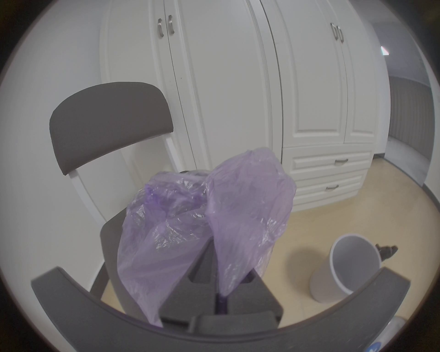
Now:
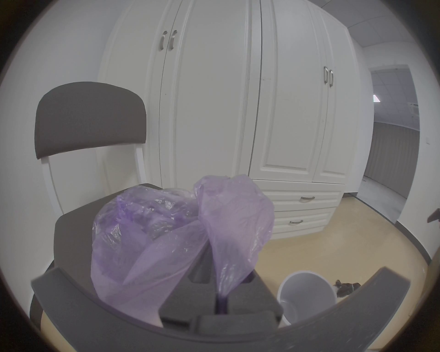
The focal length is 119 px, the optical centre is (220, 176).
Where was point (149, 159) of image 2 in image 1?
[180, 146]
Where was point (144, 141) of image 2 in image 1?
[171, 130]
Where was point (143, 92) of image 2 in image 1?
[156, 82]
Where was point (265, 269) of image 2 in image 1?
[308, 238]
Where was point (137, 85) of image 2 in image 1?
[148, 77]
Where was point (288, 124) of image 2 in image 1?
[313, 85]
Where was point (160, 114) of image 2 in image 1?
[181, 98]
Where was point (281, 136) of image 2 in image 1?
[308, 99]
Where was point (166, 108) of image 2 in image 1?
[186, 91]
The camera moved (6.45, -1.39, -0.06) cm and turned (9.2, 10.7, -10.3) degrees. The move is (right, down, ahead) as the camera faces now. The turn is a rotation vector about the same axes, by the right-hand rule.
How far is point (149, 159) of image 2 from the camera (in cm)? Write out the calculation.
Match in image 1: (180, 146)
Lens distortion: too large to triangulate
Depth: about 48.1 cm
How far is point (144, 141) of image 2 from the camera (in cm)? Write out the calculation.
Match in image 1: (171, 130)
Lens distortion: too large to triangulate
Depth: about 40.0 cm
